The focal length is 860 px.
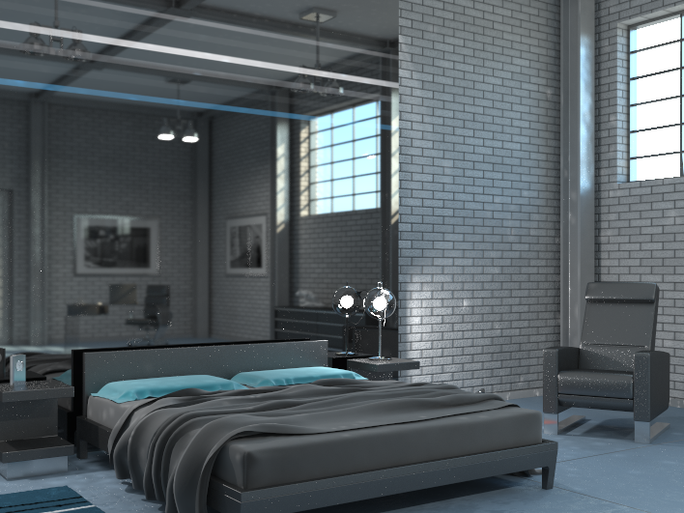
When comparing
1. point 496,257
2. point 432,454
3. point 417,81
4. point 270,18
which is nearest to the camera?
point 432,454

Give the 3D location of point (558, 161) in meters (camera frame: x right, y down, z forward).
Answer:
(2.10, -0.91, 8.28)

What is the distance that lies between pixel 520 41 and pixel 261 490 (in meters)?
5.71

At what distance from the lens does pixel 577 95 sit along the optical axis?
8133 mm

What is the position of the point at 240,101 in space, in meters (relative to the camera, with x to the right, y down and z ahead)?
(-0.74, -1.12, 6.21)

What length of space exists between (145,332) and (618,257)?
450 cm

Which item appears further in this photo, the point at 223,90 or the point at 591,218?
the point at 591,218

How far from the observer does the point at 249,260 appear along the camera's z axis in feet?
20.5

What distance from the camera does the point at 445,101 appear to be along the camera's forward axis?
7494 millimetres

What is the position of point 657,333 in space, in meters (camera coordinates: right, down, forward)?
(2.81, 0.69, 7.61)

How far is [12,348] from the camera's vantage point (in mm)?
5303

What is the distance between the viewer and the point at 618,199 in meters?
7.98

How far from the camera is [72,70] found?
18.2 feet

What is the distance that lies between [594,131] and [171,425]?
5.59m

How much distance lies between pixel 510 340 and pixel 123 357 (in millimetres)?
3793

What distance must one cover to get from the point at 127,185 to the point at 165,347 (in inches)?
44.5

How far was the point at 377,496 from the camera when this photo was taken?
3938mm

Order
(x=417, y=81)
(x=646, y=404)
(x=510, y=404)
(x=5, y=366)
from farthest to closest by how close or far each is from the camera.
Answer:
(x=417, y=81) → (x=646, y=404) → (x=5, y=366) → (x=510, y=404)

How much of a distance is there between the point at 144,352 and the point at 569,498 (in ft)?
9.28

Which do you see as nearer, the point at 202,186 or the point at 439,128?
the point at 202,186

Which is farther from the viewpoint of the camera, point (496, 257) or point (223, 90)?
point (496, 257)

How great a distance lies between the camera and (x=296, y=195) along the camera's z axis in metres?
6.46

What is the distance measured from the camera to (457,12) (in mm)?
7584
